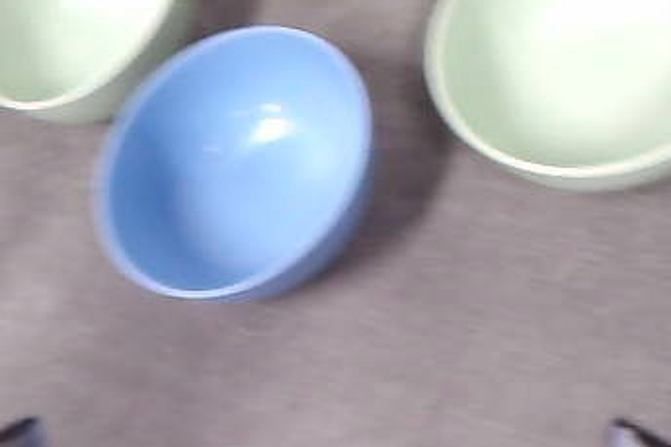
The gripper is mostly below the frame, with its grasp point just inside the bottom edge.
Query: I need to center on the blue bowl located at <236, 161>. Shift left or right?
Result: Left
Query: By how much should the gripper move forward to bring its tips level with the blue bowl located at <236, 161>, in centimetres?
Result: 33.8cm
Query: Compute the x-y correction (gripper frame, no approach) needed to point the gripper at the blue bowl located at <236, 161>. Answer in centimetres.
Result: Left: 4.7cm; down: 4.2cm
